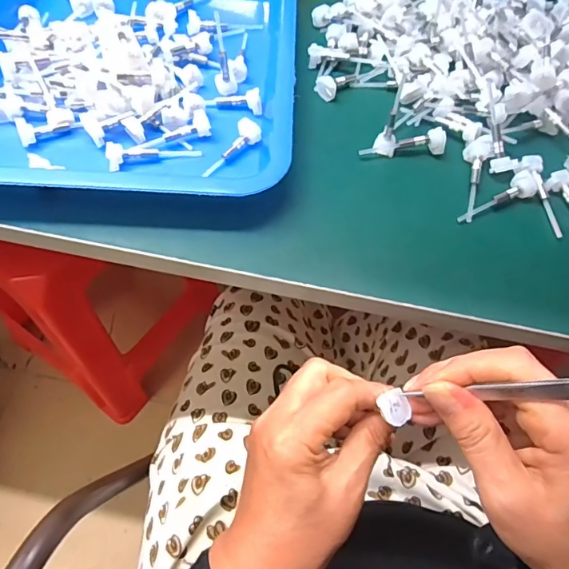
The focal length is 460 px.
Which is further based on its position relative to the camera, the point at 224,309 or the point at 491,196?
the point at 224,309

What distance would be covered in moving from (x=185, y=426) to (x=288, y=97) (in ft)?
1.094

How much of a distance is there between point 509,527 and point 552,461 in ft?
0.116

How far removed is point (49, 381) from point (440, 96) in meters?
0.984

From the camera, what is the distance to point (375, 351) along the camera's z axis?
0.620 m

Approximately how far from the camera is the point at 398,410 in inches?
10.03

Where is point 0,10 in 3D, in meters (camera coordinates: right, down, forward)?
(-0.255, -0.245, 0.411)

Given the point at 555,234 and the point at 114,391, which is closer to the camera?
the point at 555,234

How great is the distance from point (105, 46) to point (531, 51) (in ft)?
1.138

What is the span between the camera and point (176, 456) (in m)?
0.459

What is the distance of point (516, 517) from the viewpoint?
0.200m

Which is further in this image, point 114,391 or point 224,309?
point 114,391

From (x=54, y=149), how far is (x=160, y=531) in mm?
347

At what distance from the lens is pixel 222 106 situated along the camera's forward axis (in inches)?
14.45

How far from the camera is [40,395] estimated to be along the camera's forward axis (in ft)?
3.277

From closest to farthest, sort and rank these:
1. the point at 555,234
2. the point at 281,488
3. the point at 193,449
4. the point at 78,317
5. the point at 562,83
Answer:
the point at 281,488, the point at 555,234, the point at 562,83, the point at 193,449, the point at 78,317

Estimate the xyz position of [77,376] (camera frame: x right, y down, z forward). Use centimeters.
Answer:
(-37.3, 16.6, 82.5)

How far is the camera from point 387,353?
1.964 ft

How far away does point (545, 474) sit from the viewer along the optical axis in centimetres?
20.3

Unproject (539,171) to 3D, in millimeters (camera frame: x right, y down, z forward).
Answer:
(192, -85, 345)

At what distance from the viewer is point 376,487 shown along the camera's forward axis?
439mm

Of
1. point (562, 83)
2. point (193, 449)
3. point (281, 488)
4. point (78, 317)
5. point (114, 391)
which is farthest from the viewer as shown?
point (114, 391)

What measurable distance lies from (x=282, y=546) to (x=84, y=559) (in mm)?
821
